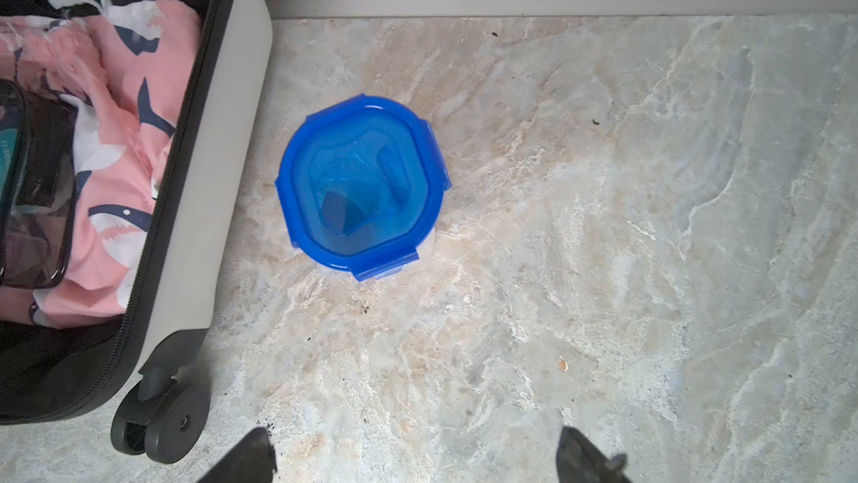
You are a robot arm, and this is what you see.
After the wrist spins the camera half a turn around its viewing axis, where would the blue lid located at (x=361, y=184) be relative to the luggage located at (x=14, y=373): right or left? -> left
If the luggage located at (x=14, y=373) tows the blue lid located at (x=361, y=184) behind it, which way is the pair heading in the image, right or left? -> left
